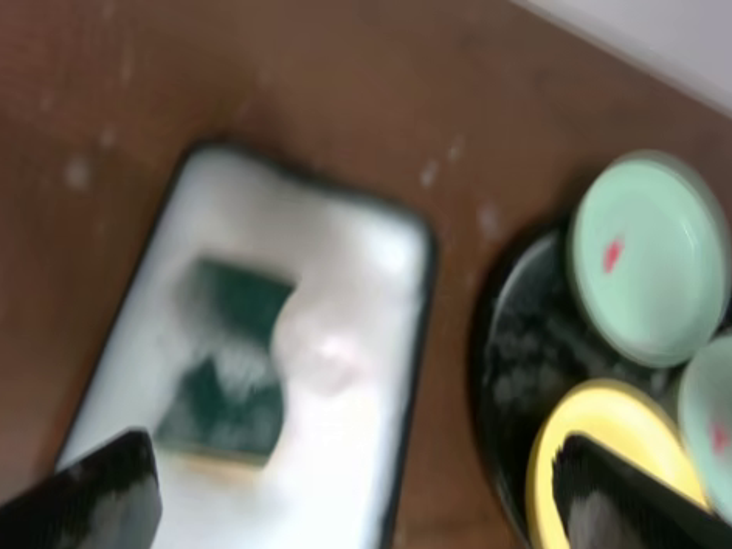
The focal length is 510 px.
Q: Does the yellow plate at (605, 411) lie closer than 60 centimetres to the tips of the claw? True or false?
A: True.
